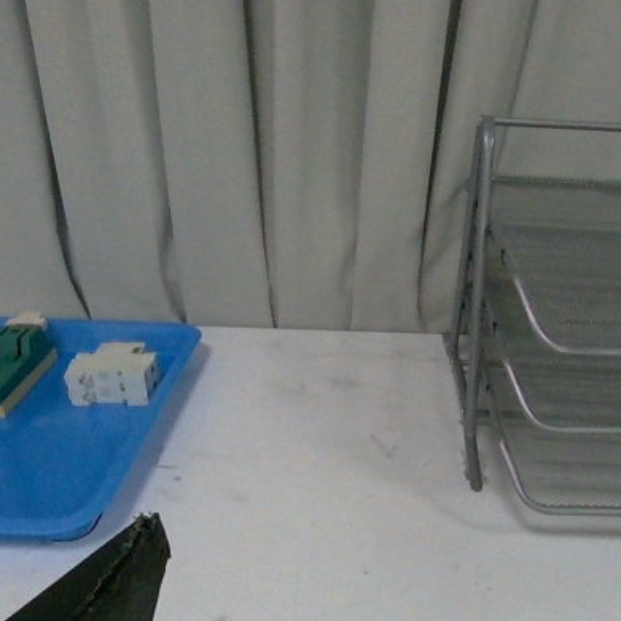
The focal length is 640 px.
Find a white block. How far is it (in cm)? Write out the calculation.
Pixel: (112, 374)
Edges: (66, 372), (160, 374)
Apparent span = √((160 − 66)² + (374 − 372)²) = 94 px
Physical span ≈ 8.7 cm
Distance = focal length × physical span / apparent span = 640 × 8.7 / 94 = 59.2 cm
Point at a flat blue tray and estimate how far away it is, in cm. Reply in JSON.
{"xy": [0, 451], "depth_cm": 54.5}
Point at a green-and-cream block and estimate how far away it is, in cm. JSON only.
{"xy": [3, 367], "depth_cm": 62.0}
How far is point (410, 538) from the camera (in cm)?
46.4
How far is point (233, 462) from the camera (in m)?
0.536
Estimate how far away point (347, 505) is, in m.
0.494
